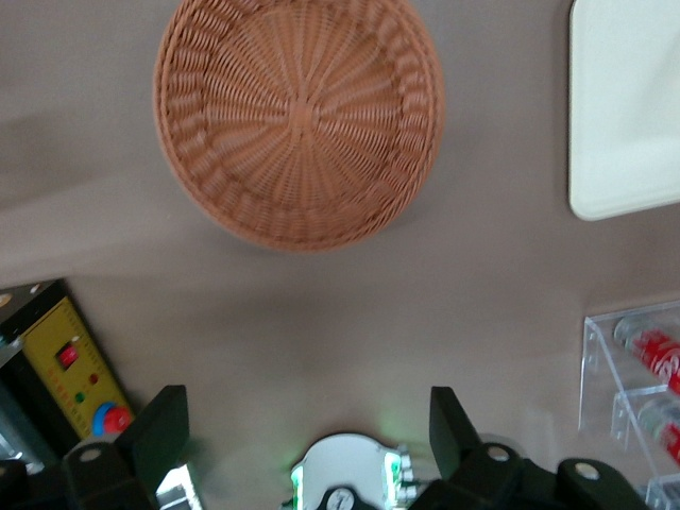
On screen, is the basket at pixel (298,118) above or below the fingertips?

Above.

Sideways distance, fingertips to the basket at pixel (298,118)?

Left: 3.6 cm.

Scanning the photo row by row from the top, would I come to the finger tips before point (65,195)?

No.

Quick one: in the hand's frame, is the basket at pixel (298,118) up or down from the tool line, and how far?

Up: 15.9 cm.

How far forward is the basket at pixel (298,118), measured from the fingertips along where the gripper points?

~32.7 cm.

